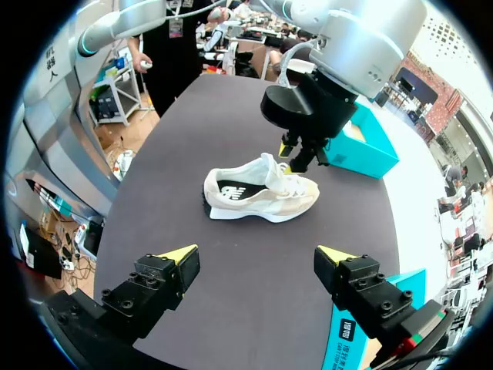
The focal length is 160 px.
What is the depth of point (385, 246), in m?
0.411
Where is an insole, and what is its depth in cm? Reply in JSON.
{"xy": [235, 190], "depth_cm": 37.5}
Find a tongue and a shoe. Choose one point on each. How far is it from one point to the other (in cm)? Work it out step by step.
Tongue: pixel (274, 184), depth ≈ 33.0 cm
Shoe: pixel (252, 189), depth ≈ 38.6 cm
Difference in the image plane ≈ 4.8 cm
Depth difference = 38.6 - 33.0 = 5.6 cm
Total distance = sqrt(difference in the image plane^2 + depth difference^2) = sqrt(4.8^2 + 5.6^2) = 7.4 cm
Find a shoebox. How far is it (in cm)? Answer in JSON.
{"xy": [362, 149], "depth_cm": 44.7}
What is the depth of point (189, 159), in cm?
44.6
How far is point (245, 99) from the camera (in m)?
0.652
